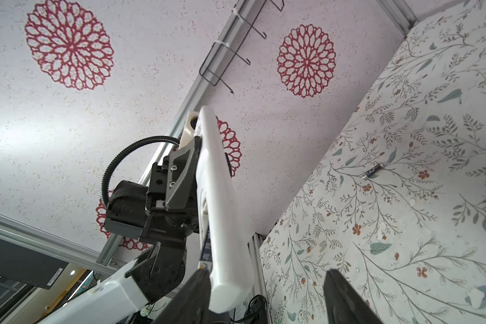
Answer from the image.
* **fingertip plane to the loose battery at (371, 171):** 256 mm
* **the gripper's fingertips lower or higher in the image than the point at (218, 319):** higher
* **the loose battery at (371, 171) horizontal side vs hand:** right
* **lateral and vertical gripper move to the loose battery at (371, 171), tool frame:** 196 mm right; 78 mm down
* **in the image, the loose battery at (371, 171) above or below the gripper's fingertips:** above
